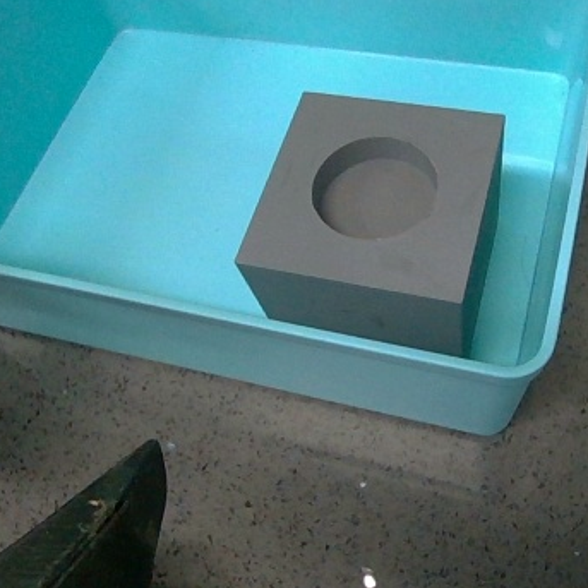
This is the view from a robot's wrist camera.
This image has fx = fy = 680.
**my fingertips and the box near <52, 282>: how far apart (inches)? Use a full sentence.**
The distance separating the box near <52, 282> from the fingertips is 7.7 inches.

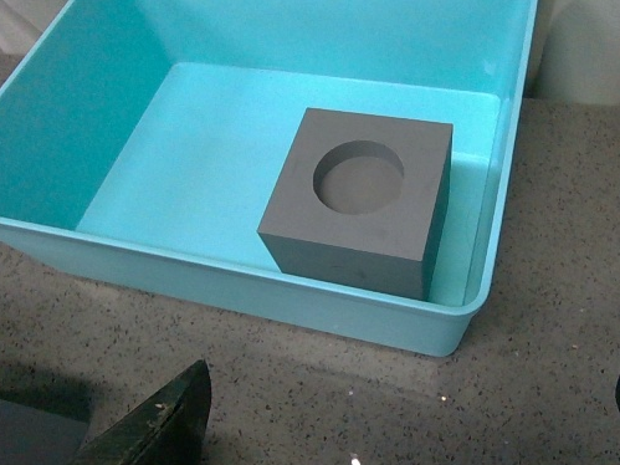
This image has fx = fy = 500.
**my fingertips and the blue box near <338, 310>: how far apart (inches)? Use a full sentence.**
The distance separating the blue box near <338, 310> from the fingertips is 6.2 inches.

